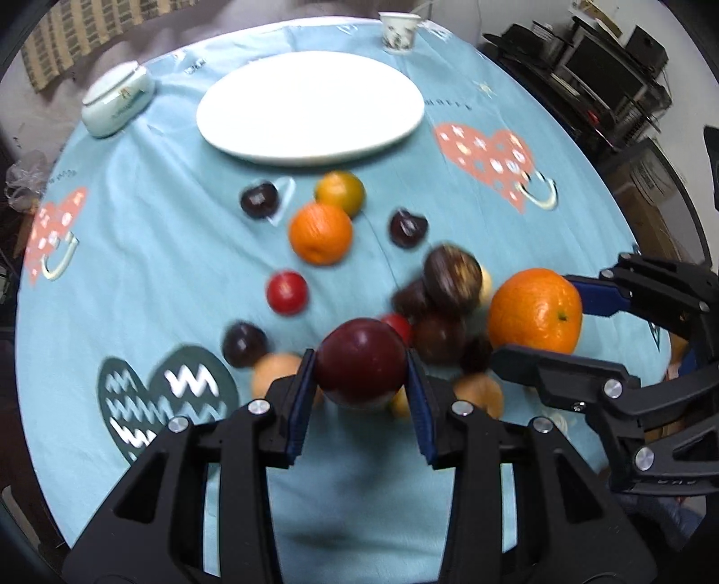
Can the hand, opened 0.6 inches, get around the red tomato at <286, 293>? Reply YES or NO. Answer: NO
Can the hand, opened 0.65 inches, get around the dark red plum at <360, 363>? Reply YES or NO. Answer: NO
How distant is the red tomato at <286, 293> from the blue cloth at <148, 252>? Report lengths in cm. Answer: Measured point to point, the blue cloth at <148, 252> and the red tomato at <286, 293> are 14.5 centimeters apart.
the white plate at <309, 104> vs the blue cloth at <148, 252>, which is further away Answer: Comparing how far the white plate at <309, 104> and the blue cloth at <148, 252> are from the camera, the farther is the white plate.
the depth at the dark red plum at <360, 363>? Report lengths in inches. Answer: The camera sees the dark red plum at <360, 363> at a depth of 3.8 inches.
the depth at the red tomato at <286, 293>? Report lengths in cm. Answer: The red tomato at <286, 293> lies at roughly 17.1 centimeters from the camera.
